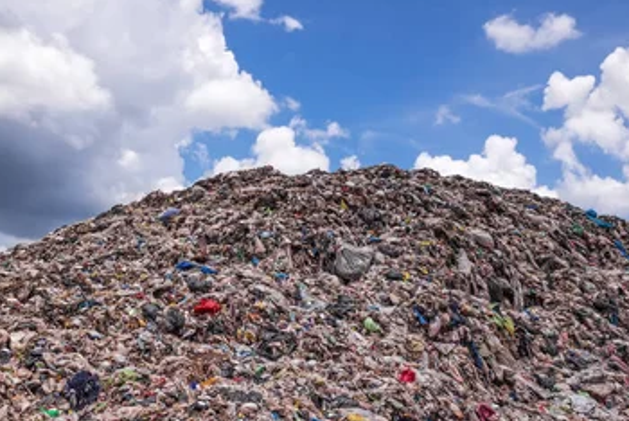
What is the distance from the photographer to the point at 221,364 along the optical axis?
7459mm

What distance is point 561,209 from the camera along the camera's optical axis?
16.4m

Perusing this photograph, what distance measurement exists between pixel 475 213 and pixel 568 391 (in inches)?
195

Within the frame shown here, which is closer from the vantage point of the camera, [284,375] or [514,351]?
[284,375]

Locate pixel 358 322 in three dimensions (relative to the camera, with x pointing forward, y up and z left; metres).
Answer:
(9.10, -1.64, -0.63)

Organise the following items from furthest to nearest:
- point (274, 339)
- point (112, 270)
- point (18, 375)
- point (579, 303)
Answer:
point (579, 303) → point (112, 270) → point (274, 339) → point (18, 375)

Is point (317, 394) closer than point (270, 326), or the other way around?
point (317, 394)

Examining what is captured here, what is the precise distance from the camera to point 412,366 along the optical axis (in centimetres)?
825

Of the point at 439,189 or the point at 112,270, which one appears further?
the point at 439,189

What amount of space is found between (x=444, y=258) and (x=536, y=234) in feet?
11.5

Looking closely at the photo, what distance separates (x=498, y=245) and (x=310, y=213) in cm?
384

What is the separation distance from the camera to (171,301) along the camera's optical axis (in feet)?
29.1

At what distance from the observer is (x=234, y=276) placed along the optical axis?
9467 millimetres

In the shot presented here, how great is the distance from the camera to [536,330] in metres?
10.7

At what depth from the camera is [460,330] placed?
942cm

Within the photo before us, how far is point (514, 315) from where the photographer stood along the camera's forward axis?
35.3ft

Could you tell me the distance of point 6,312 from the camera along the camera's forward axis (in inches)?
325

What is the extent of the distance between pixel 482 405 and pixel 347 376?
189 centimetres

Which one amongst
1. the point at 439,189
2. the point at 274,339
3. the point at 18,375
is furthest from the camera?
the point at 439,189

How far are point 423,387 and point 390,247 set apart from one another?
387cm

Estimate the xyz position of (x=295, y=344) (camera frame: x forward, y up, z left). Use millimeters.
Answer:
(8187, -1774, 260)

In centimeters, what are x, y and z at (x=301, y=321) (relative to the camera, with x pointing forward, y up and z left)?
(872, -156, 20)

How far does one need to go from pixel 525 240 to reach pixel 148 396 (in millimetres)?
9442
